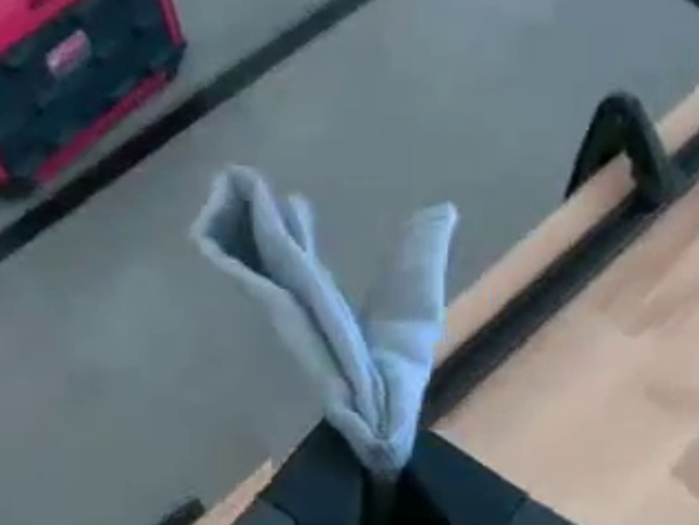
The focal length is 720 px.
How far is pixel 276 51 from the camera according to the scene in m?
1.559

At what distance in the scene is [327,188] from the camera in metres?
1.379

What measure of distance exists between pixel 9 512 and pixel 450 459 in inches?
45.94

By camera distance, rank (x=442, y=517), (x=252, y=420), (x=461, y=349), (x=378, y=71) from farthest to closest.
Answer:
(x=378, y=71) → (x=252, y=420) → (x=461, y=349) → (x=442, y=517)

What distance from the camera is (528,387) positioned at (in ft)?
1.270

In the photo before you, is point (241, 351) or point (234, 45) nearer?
point (241, 351)

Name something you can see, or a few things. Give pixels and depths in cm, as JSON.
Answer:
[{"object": "black frame rail", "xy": [638, 140], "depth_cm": 41.9}]

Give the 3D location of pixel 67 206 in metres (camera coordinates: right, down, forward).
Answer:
(-0.538, -0.106, 1.343)

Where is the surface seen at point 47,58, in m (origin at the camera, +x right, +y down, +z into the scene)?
(-0.462, -0.310, 1.090)

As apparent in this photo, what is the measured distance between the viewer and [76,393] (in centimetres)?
115.1

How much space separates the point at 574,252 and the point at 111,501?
35.27 inches

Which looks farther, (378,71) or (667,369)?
(378,71)

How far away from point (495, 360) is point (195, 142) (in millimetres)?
1149

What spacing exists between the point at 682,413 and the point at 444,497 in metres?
0.349

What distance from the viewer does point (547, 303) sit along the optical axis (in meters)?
0.401

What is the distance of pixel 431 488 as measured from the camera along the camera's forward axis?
0.075 metres

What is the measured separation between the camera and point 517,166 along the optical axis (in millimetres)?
1395

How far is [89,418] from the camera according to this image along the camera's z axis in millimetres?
1130
